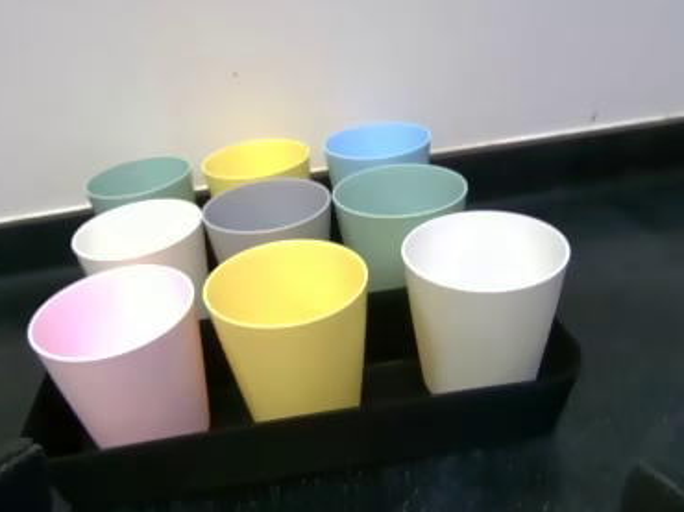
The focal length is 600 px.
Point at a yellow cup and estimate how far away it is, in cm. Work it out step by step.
Location: (287, 289)
Edge pixels: (279, 243), (306, 413)
Size in pixels = sqrt((306 - 279)^2 + (413 - 243)^2) = 172 px
True size: about 8.5 cm
Depth = focal length * true size / size in pixels = 600 * 8.5 / 172 = 29.7 cm
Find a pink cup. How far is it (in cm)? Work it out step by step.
Location: (115, 328)
Edge pixels: (103, 272), (133, 443)
Size in pixels = sqrt((133 - 103)^2 + (443 - 272)^2) = 174 px
True size: about 8.5 cm
Depth = focal length * true size / size in pixels = 600 * 8.5 / 174 = 29.3 cm
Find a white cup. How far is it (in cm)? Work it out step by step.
Location: (485, 256)
Edge pixels: (480, 212), (503, 384)
Size in pixels = sqrt((503 - 480)^2 + (384 - 212)^2) = 174 px
True size: about 8.4 cm
Depth = focal length * true size / size in pixels = 600 * 8.4 / 174 = 29.0 cm
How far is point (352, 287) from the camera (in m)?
0.28
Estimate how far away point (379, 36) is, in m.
0.46
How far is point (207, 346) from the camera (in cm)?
32.8
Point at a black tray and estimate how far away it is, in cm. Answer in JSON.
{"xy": [407, 424], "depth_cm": 27.3}
